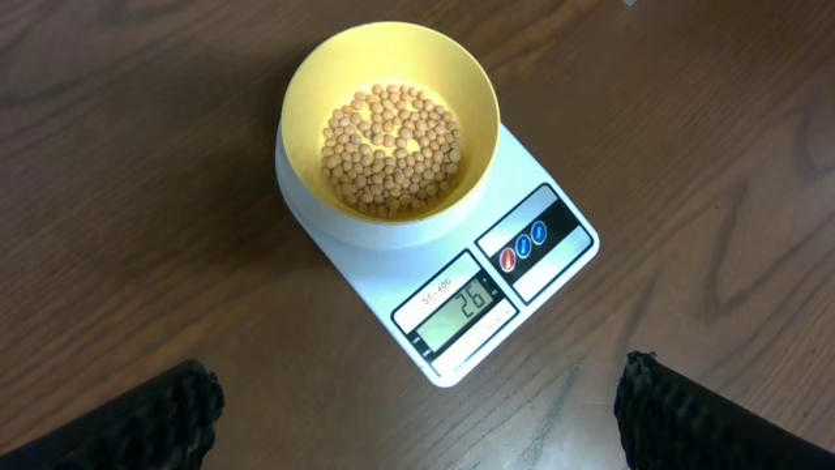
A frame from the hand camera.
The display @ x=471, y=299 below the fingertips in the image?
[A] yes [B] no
[B]
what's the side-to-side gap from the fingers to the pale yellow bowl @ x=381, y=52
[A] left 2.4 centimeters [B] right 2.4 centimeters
[A]
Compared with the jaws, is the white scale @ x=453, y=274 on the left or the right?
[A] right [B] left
[A]
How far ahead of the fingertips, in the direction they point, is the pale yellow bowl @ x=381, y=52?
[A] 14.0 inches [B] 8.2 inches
[B]
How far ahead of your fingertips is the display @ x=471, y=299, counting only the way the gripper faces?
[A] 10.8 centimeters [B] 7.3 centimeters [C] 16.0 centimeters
[C]
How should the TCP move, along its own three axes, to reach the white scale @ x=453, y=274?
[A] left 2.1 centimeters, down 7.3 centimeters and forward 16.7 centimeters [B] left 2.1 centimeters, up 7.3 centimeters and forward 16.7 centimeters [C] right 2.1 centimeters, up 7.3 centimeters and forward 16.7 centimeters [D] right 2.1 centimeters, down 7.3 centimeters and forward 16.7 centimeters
[D]
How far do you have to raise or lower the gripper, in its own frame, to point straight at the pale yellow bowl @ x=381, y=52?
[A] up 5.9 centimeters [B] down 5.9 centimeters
[A]
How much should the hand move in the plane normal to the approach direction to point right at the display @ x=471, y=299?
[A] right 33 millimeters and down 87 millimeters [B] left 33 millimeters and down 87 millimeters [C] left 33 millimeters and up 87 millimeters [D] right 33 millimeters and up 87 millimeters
[A]
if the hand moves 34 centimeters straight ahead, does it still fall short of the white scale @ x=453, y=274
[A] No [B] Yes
[A]
